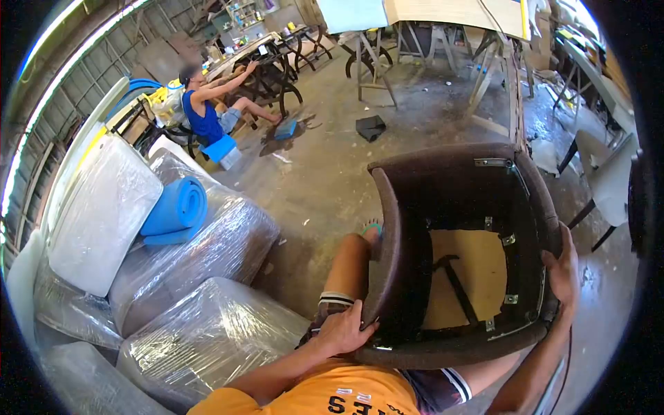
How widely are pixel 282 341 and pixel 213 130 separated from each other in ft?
5.641

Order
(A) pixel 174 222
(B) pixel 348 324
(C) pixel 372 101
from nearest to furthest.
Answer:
(B) pixel 348 324, (A) pixel 174 222, (C) pixel 372 101

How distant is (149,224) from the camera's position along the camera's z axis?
0.774 meters

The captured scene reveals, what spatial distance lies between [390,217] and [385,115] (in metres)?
1.393

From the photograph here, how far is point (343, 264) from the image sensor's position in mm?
591

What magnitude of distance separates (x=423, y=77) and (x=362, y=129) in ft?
4.135

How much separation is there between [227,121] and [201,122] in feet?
0.788

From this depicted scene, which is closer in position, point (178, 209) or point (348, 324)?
point (348, 324)

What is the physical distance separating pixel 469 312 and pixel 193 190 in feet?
4.025

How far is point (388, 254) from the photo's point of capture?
0.437 meters

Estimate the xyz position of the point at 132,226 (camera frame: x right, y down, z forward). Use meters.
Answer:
(-0.866, 0.102, 0.670)

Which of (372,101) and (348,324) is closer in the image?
(348,324)

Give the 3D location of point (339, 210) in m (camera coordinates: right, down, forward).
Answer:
(0.101, 0.038, 1.264)

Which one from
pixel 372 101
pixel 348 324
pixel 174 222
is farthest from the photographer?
pixel 372 101

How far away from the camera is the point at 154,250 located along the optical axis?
762 millimetres

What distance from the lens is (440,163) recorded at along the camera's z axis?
0.520 meters

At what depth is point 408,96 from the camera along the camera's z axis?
1653 millimetres

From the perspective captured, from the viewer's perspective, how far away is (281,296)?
107.9cm

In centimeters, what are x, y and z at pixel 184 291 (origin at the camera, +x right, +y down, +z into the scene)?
(-62.9, 39.7, 75.8)

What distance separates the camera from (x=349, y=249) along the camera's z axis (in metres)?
0.630

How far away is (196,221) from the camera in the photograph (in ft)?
2.875

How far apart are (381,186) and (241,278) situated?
950 millimetres
